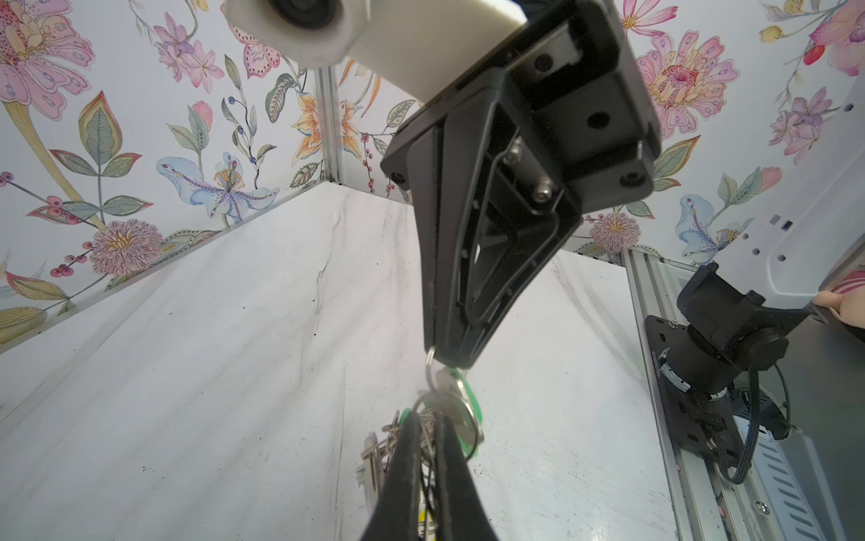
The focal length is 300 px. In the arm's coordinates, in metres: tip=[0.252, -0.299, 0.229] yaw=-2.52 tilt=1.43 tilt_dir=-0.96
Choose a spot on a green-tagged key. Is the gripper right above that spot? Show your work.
Green-tagged key: at (467, 422)
Spot straight below the gripper: below the picture
Offset right in the picture ≈ 0.013 m
Offset up in the picture ≈ 0.002 m
Picture right, in the arm's axes = (cos(yaw), sin(yaw)) = (cos(-2.52), sin(-2.52)) = (-0.813, -0.582)
Picture up, in the arm's axes = (-sin(yaw), cos(yaw)) = (0.582, -0.813)
Move = offset right * picture right + offset up * picture up = 0.013 * (-0.813, -0.582) + 0.002 * (0.582, -0.813) = (-0.009, -0.009) m
Goal = tip + move = (0.252, -0.299) + (-0.009, -0.009) = (0.243, -0.308) m
Distance to move = sqrt((-0.009)^2 + (-0.009)^2) = 0.013 m
Lined up (within 0.02 m)? 0.013 < 0.02, so yes
